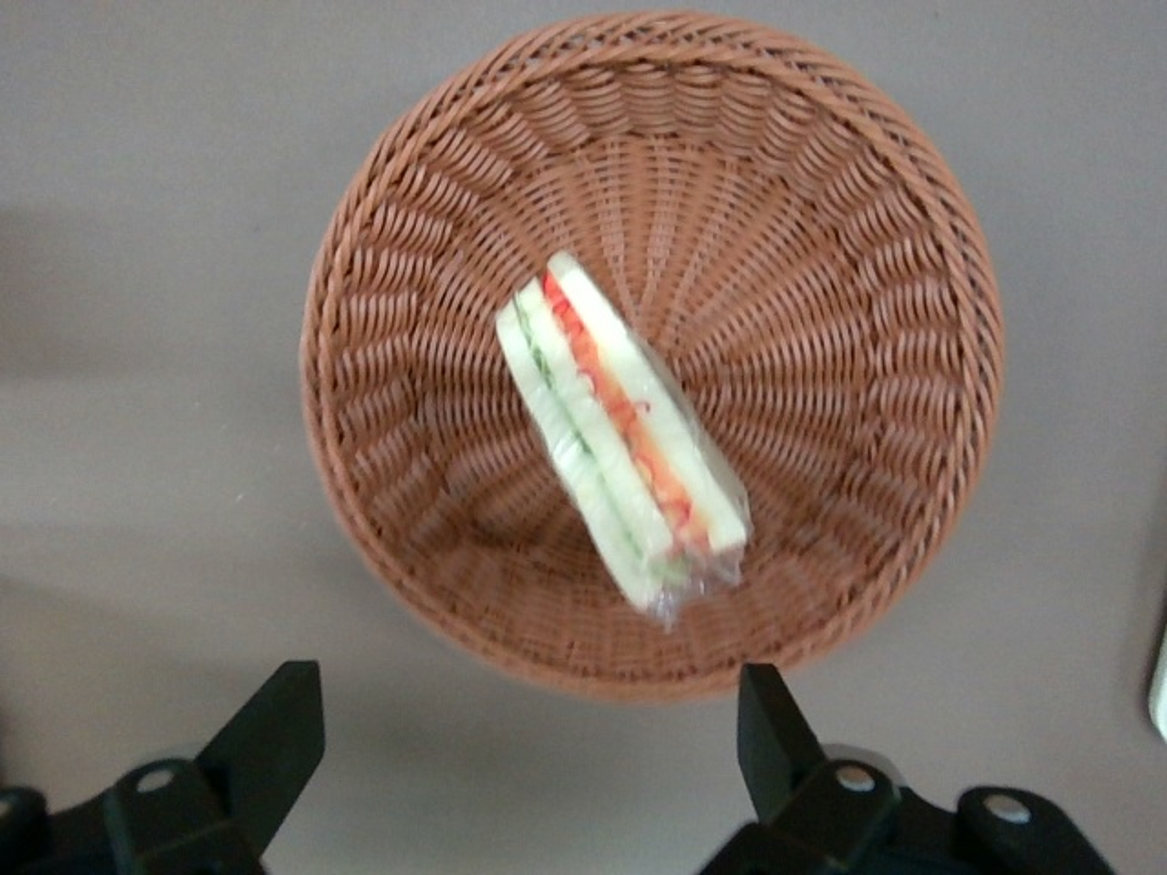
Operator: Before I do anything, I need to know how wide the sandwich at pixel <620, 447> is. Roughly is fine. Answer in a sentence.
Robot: The span of the sandwich at pixel <620, 447> from edge to edge is 54mm.
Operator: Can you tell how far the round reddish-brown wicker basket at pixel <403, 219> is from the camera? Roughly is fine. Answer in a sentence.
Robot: By my estimate, the round reddish-brown wicker basket at pixel <403, 219> is 295mm from the camera.
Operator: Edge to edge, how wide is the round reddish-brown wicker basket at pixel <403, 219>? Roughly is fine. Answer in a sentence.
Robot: The real width of the round reddish-brown wicker basket at pixel <403, 219> is roughly 287mm.
